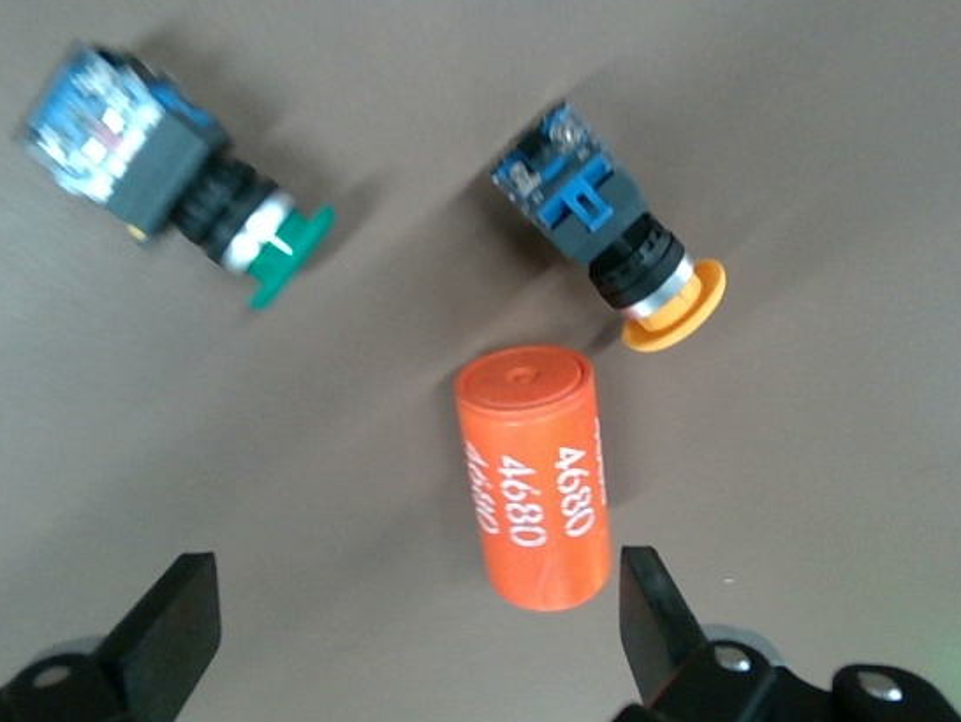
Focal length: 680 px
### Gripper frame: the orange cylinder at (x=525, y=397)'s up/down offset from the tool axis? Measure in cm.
3.1 centimetres up

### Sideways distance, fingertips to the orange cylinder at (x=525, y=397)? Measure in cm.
2.8 centimetres to the right

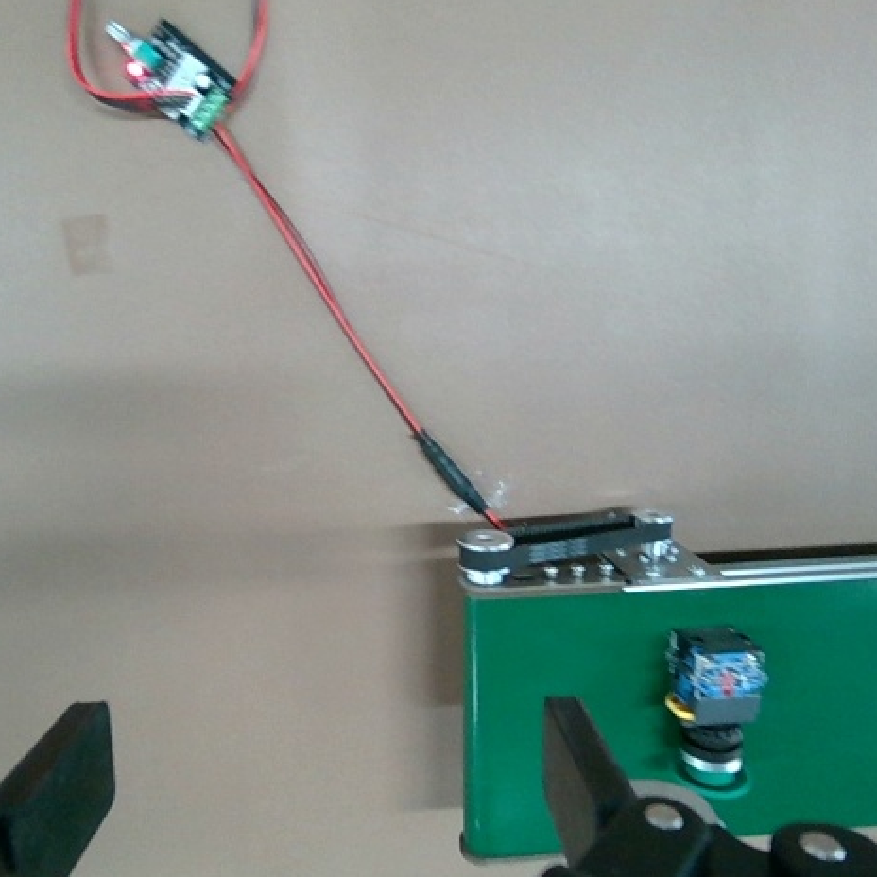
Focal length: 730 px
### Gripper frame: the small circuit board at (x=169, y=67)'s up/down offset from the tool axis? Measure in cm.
22.8 centimetres up

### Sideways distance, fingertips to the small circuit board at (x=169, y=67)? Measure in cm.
9.3 centimetres to the left

